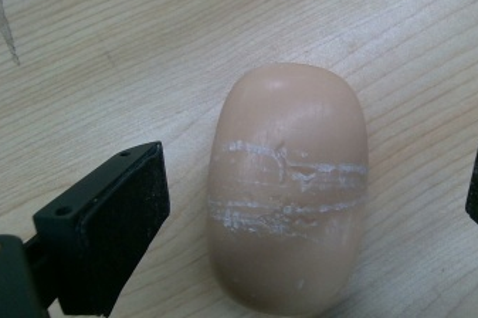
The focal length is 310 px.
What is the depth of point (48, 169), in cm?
12.9
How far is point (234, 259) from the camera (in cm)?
10.3
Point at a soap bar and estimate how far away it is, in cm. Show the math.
Position in the image: (288, 173)
Endpoints: (209, 182), (365, 195)
Size in the image = sqrt((365 - 209)^2 + (195 - 182)^2) = 157 px
Actual size: about 5.4 cm
Depth = focal length * actual size / size in the image = 310 * 5.4 / 157 = 10.7 cm
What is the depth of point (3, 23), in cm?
13.0
